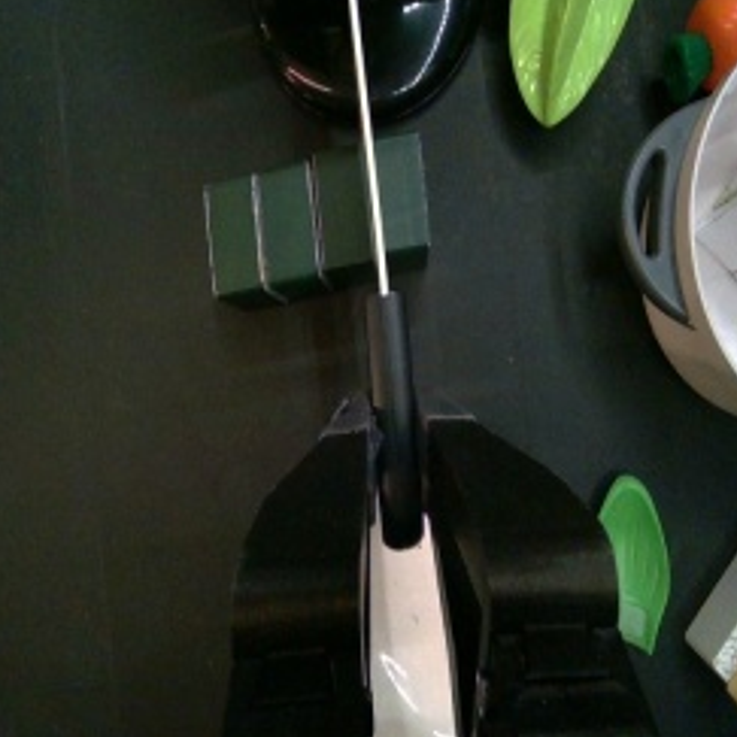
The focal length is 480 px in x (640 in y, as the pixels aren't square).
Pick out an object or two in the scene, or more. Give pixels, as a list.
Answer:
- black disc [365,19]

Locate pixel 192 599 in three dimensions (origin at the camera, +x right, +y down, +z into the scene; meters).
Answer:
(-0.089, 0.087, 0.241)

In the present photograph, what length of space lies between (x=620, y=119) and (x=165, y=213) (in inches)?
9.17

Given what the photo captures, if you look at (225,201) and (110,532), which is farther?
(110,532)

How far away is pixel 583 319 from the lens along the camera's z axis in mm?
227

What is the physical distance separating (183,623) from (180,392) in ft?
0.287

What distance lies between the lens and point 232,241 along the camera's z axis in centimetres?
20.3

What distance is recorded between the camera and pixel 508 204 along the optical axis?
23.2 centimetres

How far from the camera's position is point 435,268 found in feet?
0.770

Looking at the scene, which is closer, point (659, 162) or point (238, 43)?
point (659, 162)

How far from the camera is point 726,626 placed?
0.200 m

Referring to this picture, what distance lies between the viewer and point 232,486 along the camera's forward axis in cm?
24.1

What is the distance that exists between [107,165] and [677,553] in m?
0.322

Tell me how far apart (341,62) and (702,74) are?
158 mm

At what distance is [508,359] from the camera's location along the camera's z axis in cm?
22.9

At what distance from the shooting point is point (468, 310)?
0.232 meters

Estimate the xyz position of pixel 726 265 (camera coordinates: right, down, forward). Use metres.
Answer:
(0.141, -0.031, 0.185)
